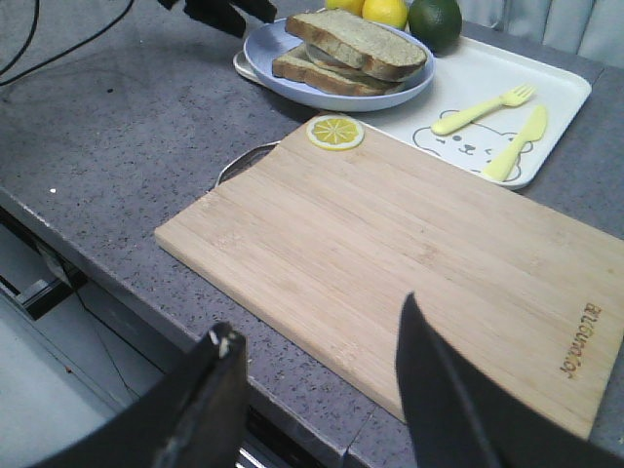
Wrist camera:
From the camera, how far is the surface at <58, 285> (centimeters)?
about 59.2 cm
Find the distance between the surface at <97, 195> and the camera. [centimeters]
about 43.8 cm
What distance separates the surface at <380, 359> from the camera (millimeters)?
about 317 mm
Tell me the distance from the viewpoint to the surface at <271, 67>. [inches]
about 22.5 in
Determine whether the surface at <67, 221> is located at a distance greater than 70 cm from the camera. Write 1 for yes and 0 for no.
0
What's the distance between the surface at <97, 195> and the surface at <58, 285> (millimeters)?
about 218 mm
